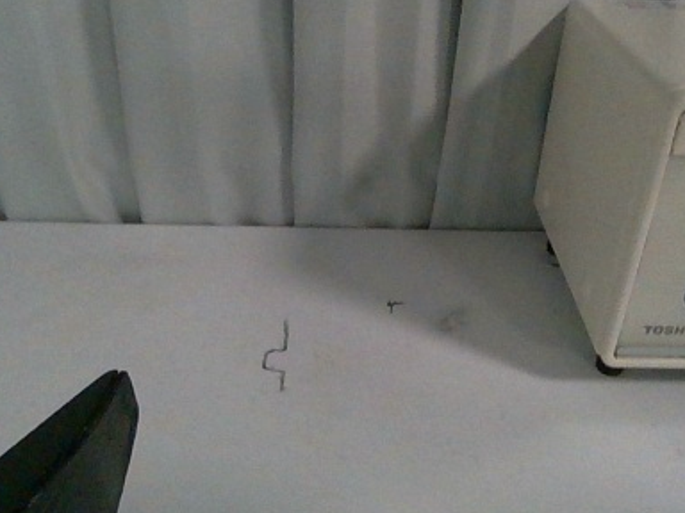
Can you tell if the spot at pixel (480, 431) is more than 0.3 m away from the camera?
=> yes
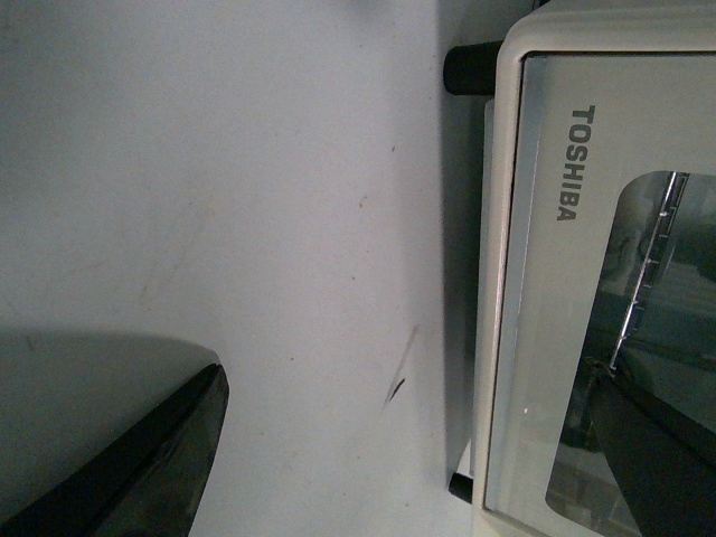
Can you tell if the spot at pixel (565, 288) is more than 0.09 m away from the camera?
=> yes
